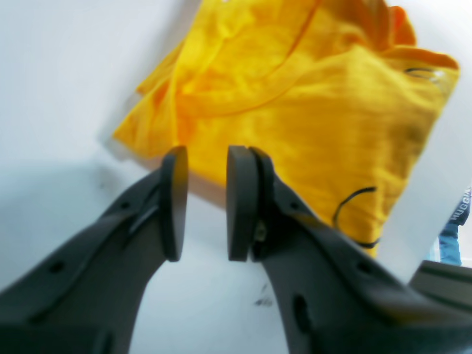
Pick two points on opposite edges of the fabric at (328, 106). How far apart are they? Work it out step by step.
Actual size ≈ 18.8 cm
Opposite edges: (181, 44), (423, 146)
Apparent size = √((423 − 181)² + (146 − 44)²) = 263 px
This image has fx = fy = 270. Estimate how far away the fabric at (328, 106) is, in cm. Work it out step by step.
Depth = focal length × actual size ÷ apparent size = 270 × 18.8 ÷ 263 = 19.3 cm
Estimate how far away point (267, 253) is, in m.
0.10
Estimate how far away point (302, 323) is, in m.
0.08
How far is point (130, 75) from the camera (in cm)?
19.0
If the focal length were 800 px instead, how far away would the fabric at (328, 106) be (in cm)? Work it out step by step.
Depth = focal length × actual size ÷ apparent size = 800 × 18.8 ÷ 263 = 57.2 cm
